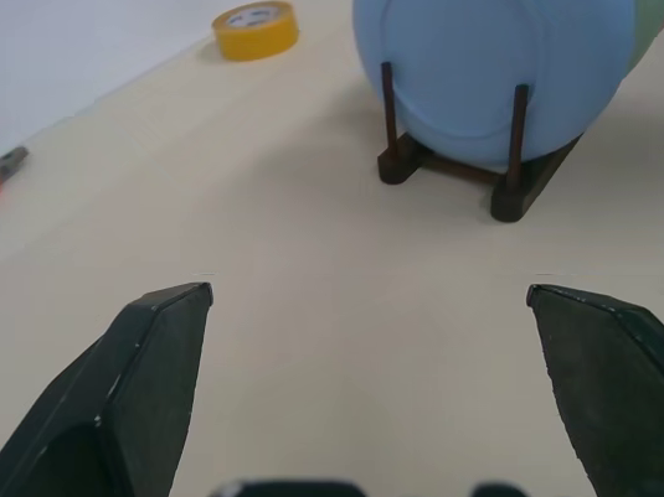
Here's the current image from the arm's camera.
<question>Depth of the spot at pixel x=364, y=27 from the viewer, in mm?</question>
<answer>310mm.</answer>
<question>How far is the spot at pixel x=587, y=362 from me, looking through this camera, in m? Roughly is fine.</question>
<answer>0.08m.</answer>
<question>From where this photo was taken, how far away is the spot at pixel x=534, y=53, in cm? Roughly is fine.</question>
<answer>26cm.</answer>
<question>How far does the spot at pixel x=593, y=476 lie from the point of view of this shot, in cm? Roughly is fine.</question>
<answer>8cm.</answer>
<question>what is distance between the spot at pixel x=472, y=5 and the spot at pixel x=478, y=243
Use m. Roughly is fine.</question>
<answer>0.14m.</answer>
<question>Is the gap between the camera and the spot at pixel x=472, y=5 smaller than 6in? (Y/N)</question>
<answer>N.</answer>
